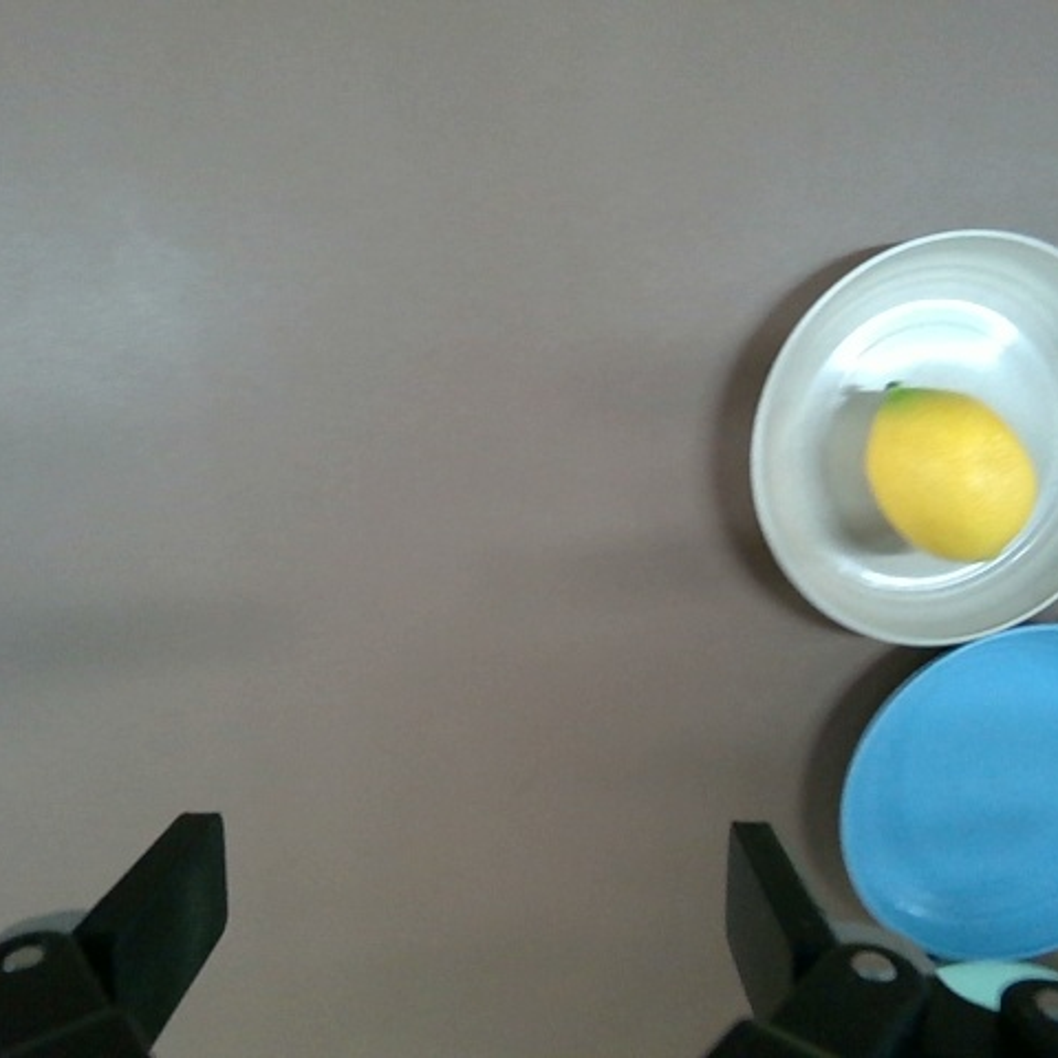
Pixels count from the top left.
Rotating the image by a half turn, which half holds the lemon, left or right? left
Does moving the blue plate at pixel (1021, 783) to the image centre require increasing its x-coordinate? no
